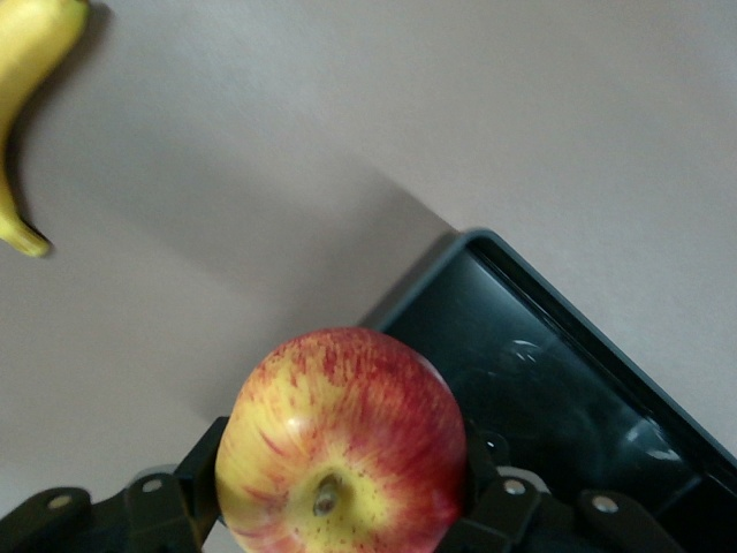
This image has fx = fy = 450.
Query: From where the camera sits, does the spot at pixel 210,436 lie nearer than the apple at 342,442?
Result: No.
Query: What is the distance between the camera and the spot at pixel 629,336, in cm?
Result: 34.6 cm.
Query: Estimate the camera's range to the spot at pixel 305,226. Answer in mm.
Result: 337 mm.
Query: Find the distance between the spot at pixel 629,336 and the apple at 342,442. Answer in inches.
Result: 12.4 in.
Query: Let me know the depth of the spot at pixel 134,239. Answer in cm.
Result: 34.4 cm.
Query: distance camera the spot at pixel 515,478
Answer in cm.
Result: 11.4 cm.
